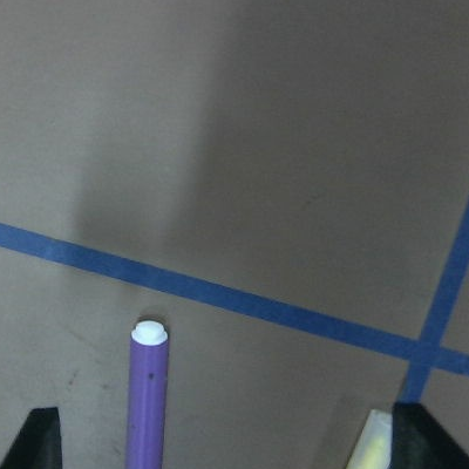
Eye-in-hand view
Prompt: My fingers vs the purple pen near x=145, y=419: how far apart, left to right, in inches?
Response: 1.1 inches to the left.

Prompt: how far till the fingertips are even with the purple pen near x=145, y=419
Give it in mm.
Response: Approx. 68 millimetres.

